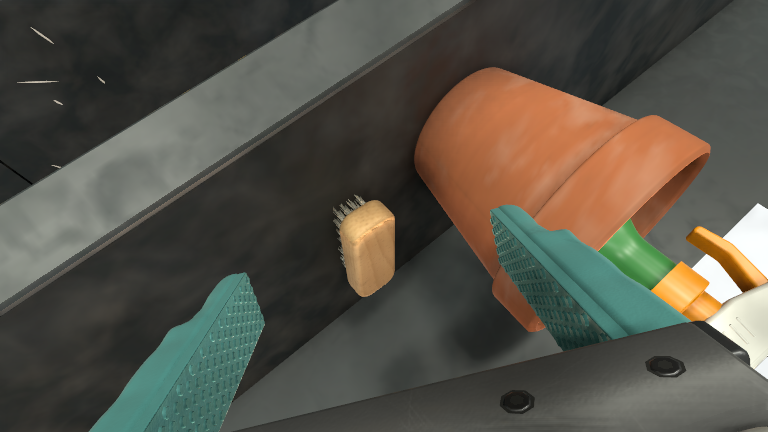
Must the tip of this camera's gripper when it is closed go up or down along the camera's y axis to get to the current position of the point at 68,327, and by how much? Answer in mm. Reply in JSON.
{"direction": "down", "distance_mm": 36}

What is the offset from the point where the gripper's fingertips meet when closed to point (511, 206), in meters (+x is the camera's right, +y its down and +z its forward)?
(0.052, -0.024, -0.010)

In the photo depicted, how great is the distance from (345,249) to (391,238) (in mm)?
33

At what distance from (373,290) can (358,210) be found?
0.089 m

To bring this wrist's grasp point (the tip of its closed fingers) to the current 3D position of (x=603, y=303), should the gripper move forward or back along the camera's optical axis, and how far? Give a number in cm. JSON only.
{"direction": "back", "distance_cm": 8.5}

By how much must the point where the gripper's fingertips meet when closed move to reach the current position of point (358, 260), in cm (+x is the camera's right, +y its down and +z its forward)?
(-1.4, 1.0, 13.3)

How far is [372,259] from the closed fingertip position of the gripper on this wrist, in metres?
0.146

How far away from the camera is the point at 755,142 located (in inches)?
19.14

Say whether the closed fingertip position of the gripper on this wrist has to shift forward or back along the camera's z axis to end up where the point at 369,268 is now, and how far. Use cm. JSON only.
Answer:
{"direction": "forward", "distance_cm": 15.2}

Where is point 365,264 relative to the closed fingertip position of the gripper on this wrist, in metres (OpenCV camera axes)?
(-0.009, 0.014, 0.143)

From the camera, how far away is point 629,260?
0.276 m

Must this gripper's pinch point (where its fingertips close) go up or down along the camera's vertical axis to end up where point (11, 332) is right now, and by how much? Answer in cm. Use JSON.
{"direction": "down", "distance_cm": 3.3}

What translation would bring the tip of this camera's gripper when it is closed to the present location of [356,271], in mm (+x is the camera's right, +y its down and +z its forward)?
(-16, 19, 147)

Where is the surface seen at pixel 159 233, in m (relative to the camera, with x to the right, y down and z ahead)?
(-0.113, 0.009, 0.233)

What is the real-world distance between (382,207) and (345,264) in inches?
2.46

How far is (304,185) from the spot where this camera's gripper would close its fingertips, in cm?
11.4

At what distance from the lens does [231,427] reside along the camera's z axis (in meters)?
0.410

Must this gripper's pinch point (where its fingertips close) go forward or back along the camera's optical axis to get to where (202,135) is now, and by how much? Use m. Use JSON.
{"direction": "forward", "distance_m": 0.041}

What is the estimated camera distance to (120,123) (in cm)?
56.9

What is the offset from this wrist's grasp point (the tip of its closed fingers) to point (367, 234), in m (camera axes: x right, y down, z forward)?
(-0.007, -0.009, 0.116)
